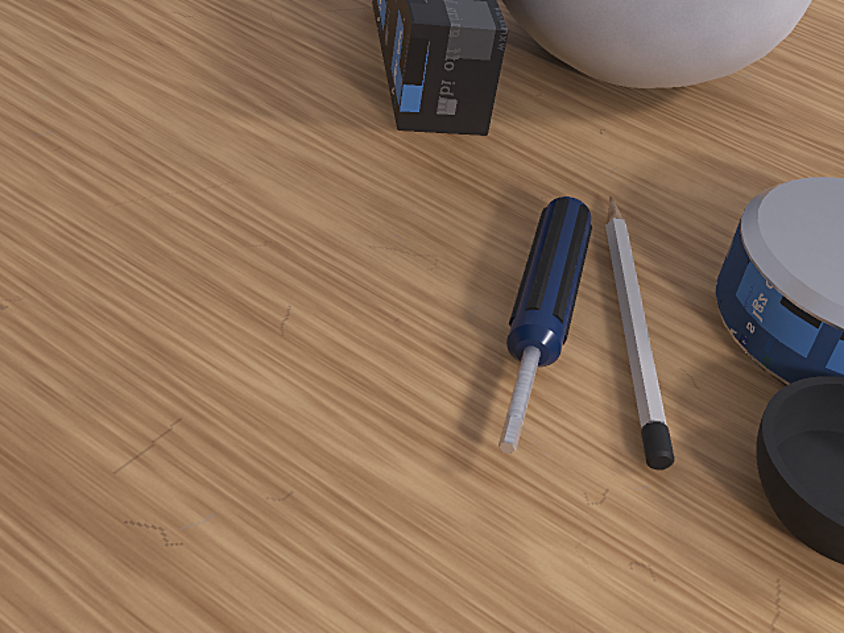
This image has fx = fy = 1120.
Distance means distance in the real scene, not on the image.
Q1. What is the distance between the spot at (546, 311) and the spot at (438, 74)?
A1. 0.122 m

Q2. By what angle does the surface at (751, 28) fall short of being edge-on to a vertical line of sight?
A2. 6 degrees

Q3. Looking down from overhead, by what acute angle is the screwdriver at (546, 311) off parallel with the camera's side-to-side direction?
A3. 76 degrees

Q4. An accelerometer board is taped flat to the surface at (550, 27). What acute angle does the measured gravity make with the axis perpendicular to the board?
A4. 62 degrees

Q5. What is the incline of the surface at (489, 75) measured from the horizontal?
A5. 90 degrees

